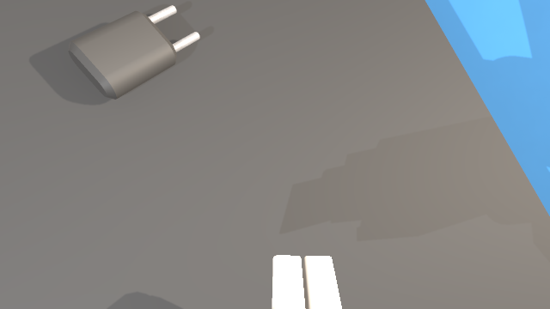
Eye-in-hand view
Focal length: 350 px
> Robot, how far forward along the tool axis is the charger from your fingertips?
[A] 62mm [B] 15mm [C] 126mm [D] 30mm
[A]
> How far are you from the spot at pixel (360, 170)? Measure from the fingertips.
[A] 90mm [B] 438mm [C] 199mm
[A]
> You're looking through the wrist camera. How would you move to aim straight at the charger?
[A] right: 81mm; up: 72mm [B] right: 81mm; down: 72mm [C] left: 81mm; down: 72mm [D] left: 81mm; up: 72mm
[D]
